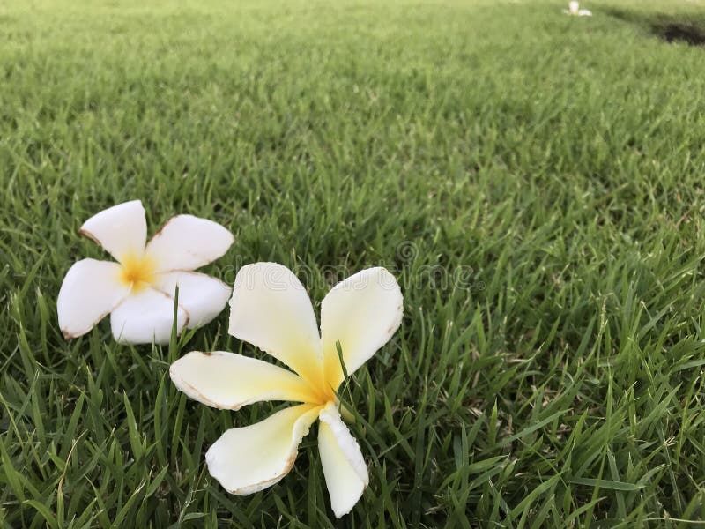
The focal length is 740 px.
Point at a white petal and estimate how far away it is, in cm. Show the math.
Pixel: (234, 379)
Endpoints: (169, 372), (310, 391)
Span in the image = √((310 - 169)² + (391 - 372)²) = 142 px
True span ≈ 3.9 cm
Depth = focal length · true span / span in the image = 740 · 3.9 / 142 = 20.3 cm
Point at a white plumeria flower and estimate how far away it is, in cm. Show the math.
Pixel: (308, 384)
Endpoints: (245, 494), (363, 270)
Span in the image = √((363 - 245)² + (494 - 270)²) = 253 px
True span ≈ 6.9 cm
Depth = focal length · true span / span in the image = 740 · 6.9 / 253 = 20.2 cm
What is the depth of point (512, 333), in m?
0.284
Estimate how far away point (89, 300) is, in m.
0.243
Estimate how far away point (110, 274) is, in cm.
25.1
